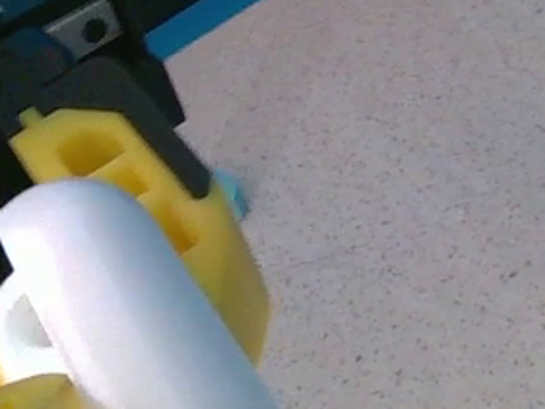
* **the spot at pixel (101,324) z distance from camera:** 9.4 cm
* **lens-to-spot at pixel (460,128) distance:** 53.5 cm
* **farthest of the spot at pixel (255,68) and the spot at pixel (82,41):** the spot at pixel (255,68)
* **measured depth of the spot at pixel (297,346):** 48.5 cm
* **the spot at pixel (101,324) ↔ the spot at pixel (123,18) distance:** 10.1 cm
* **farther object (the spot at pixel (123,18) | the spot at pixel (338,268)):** the spot at pixel (338,268)
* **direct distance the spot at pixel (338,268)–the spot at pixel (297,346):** 5.8 cm
